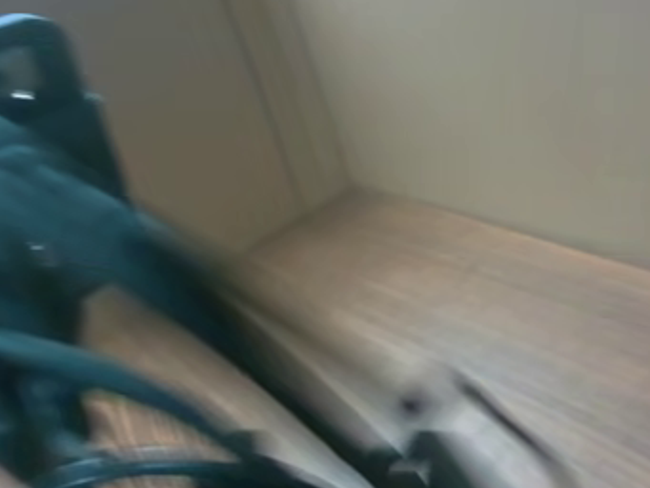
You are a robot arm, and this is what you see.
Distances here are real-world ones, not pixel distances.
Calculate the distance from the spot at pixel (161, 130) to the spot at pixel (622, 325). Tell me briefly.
The distance is about 29.1 in.
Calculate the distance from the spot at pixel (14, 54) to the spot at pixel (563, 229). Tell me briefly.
The distance is about 30.4 in.
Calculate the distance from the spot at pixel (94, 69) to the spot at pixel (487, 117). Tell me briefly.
The distance is about 23.2 in.
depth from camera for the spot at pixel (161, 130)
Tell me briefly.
Approximately 39.8 in.
